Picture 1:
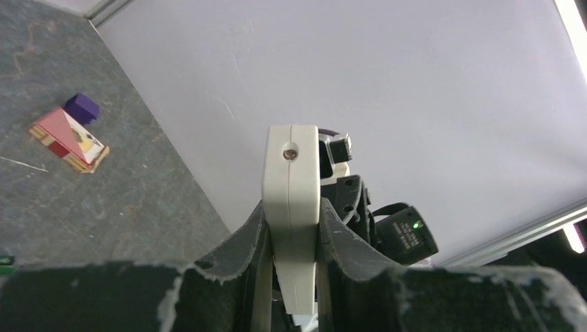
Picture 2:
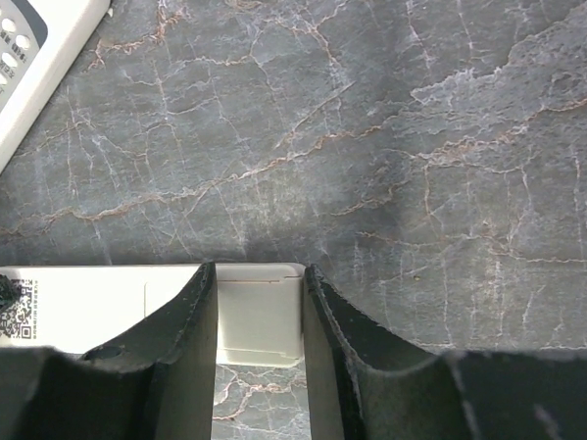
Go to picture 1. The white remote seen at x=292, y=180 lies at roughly 4 inches from the camera.
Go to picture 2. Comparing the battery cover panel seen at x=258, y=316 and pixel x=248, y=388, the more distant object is pixel x=248, y=388.
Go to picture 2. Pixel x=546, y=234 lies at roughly 6 inches from the camera.
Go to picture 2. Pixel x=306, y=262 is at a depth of 6 inches.
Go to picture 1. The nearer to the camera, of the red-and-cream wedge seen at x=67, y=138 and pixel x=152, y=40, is the red-and-cream wedge seen at x=67, y=138.
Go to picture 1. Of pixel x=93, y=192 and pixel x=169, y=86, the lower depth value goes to pixel x=93, y=192.
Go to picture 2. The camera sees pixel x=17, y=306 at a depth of 7 inches.
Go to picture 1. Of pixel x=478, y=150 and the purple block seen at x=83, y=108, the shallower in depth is the purple block seen at x=83, y=108.
